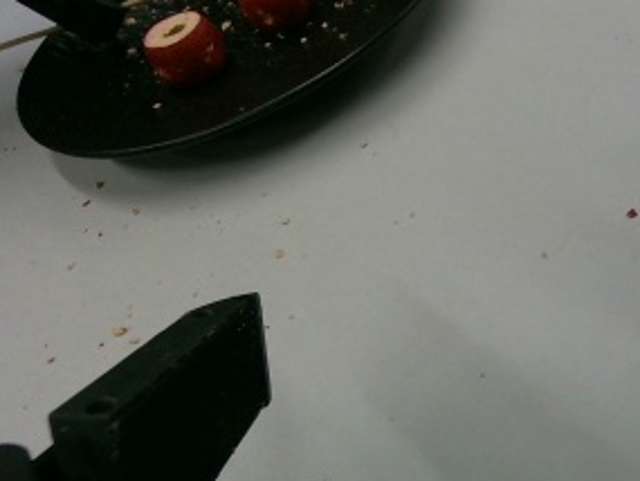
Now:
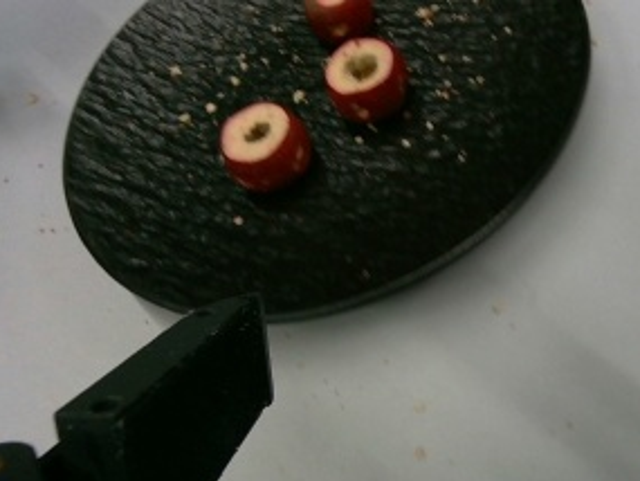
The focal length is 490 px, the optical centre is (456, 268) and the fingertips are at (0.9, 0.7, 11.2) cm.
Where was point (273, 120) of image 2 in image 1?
[188, 20]
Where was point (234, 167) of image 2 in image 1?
[152, 55]
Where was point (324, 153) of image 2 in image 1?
[236, 54]
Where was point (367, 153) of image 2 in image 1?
[272, 53]
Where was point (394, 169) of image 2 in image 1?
[290, 58]
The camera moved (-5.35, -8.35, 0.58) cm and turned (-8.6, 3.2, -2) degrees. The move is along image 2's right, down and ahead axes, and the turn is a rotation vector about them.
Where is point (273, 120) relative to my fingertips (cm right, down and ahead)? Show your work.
In image 1: (188, 20)
Lens distortion: small
With the camera's turn undone = (188, 20) rotated by (8.6, -3.2, 2) degrees = (134, -103)
Shift in y = -103 - 120 = -223 px
Pixels from centre = -103 - 268 = -371 px
Depth = (focal length * move down - pixels from centre * move ahead) / shift = (490 * (-8.35) - (-371) * 0.58) / (-223) = (-4091.5 - (-215.18)) / (-223) = -3876.32 / (-223) = 17.4 cm
Right of the camera = (x - centre x) * depth / focal length = (273 - 456) * 17.4 / 490 = -6.5 cm
Down from the camera = (y - centre y) * depth / focal length = (120 - 268) * 17.4 / 490 = -5.3 cm
Offset = (right, down, depth) - fingertips = (-6.5, -5.3, 17.4) - (0.9, 0.7, 11.2) = (-7.4, -6.0, 6.2) cm
Would the fingertips close on that exact spot? no
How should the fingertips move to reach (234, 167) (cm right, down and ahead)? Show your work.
In image 1: (152, 55)
Lens distortion: small
With the camera's turn undone = (152, 55) rotated by (8.6, -3.2, 2) degrees = (94, -63)
Shift in y = -63 - 167 = -230 px
Pixels from centre = -63 - 268 = -331 px
Depth = (focal length * move down - pixels from centre * move ahead) / shift = (490 * (-8.35) - (-331) * 0.58) / (-230) = (-4091.5 - (-191.98)) / (-230) = -3899.52 / (-230) = 17.0 cm
Right of the camera = (x - centre x) * depth / focal length = (234 - 456) * 17.0 / 490 = -7.7 cm
Down from the camera = (y - centre y) * depth / focal length = (167 - 268) * 17.0 / 490 = -3.5 cm
Offset = (right, down, depth) - fingertips = (-7.7, -3.5, 17.0) - (0.9, 0.7, 11.2) = (-8.6, -4.2, 5.8) cm
Would the fingertips close on that exact spot? no
